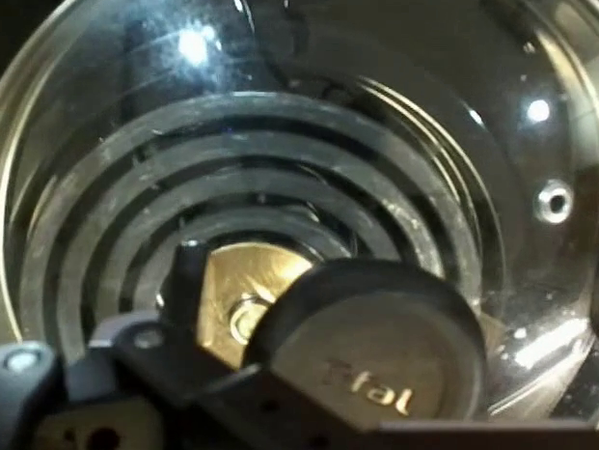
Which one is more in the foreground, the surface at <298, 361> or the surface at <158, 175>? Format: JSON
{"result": "surface at <298, 361>"}
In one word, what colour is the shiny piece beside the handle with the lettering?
Gold
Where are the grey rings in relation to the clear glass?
The grey rings are under the clear glass.
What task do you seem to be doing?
Handling a glass lid
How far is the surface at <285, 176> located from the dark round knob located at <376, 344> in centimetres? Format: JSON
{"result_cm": 7.8}
